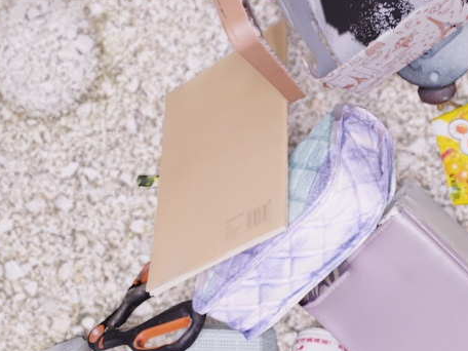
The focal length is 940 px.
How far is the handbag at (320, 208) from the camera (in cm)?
77.7
